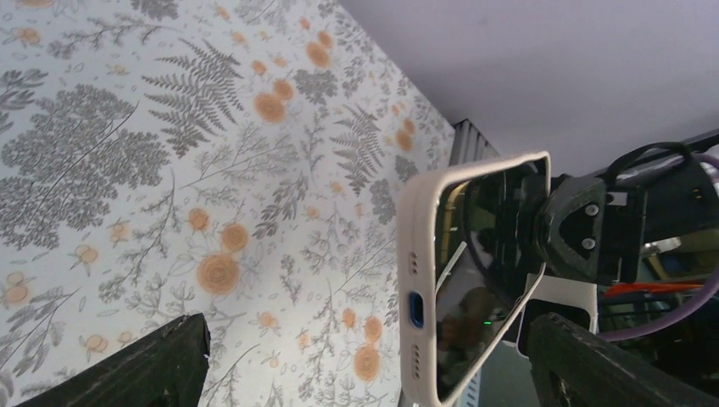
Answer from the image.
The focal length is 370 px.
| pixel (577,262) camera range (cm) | 21.7 |
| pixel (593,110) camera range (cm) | 71.4 |
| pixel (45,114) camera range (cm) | 29.9 |
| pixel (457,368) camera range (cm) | 12.1 |
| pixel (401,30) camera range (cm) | 68.9 |
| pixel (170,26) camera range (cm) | 40.1 |
